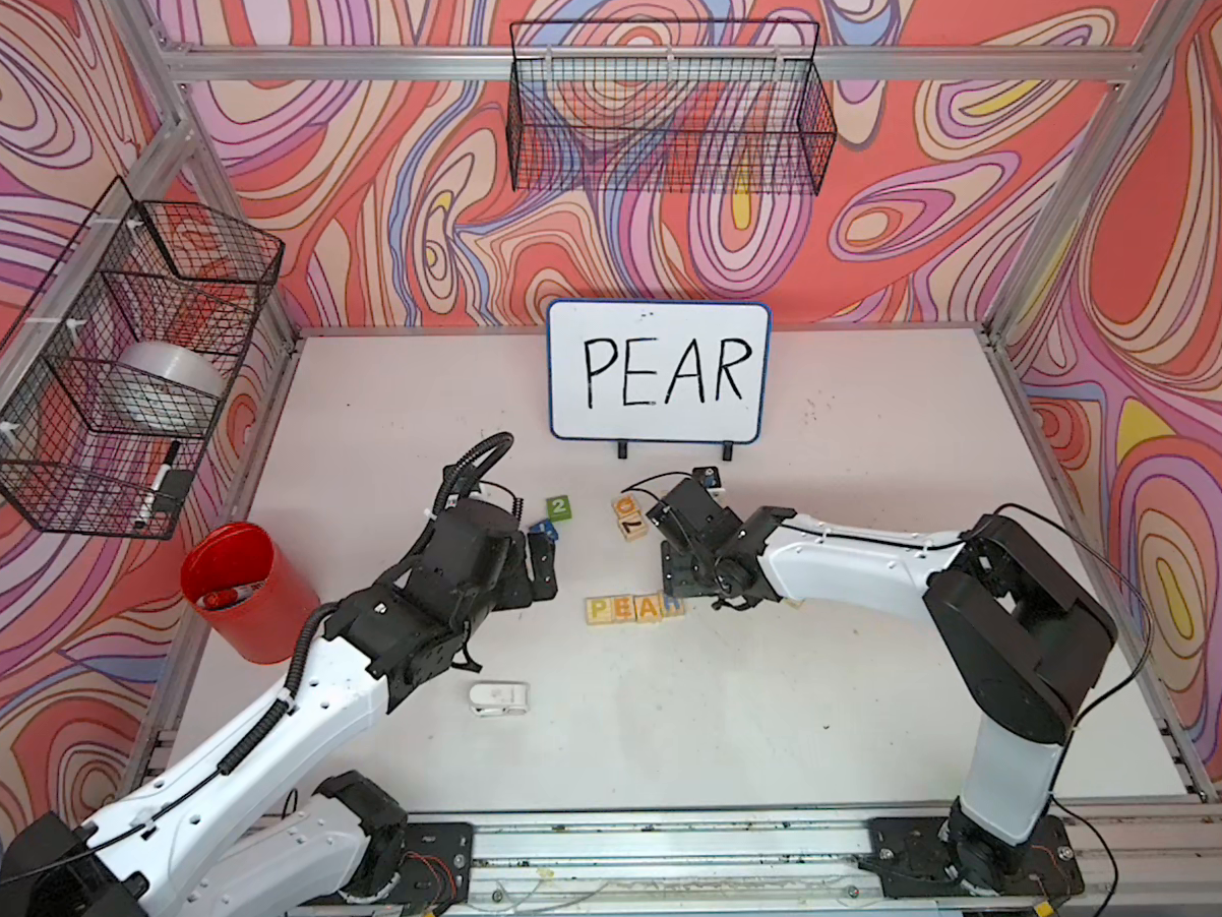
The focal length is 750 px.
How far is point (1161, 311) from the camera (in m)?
0.900
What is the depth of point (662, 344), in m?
1.002
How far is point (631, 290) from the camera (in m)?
1.213
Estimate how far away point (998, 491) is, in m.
1.037
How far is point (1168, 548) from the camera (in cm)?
88.8
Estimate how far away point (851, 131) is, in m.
1.014
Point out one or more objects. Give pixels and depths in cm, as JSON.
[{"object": "whiteboard with PEAR text", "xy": [621, 370], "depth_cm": 101.9}, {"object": "white tape roll in basket", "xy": [185, 390], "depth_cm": 71.5}, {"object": "red plastic cup", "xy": [246, 591], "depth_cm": 84.7}]
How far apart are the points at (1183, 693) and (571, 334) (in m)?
0.859
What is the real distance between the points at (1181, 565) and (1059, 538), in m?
0.496
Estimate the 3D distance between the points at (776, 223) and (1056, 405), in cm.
50.3
